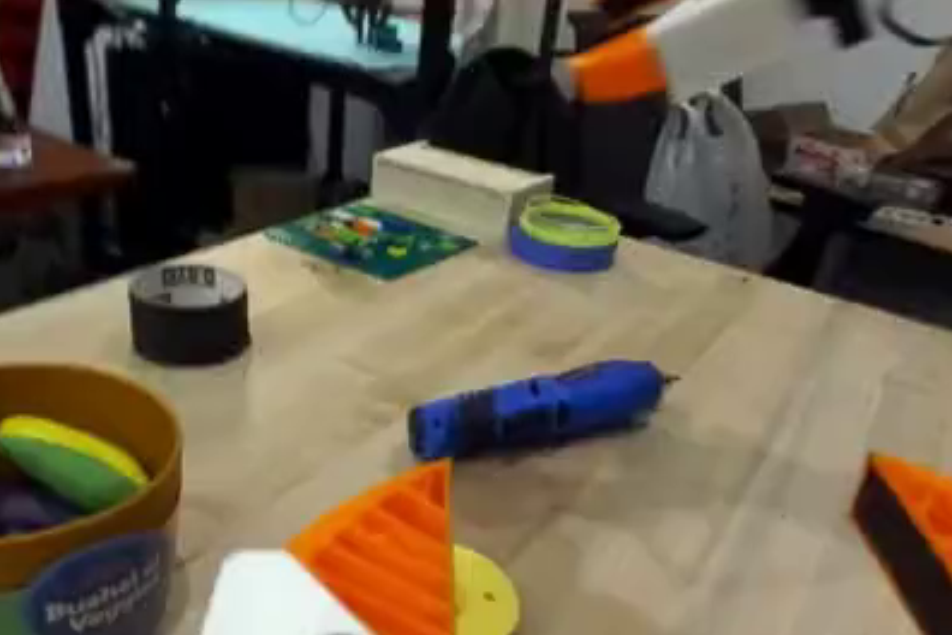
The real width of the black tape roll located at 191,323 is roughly 3in.
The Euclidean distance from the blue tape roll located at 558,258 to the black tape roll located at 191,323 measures 17in.
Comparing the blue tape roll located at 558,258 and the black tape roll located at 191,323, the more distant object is the blue tape roll.
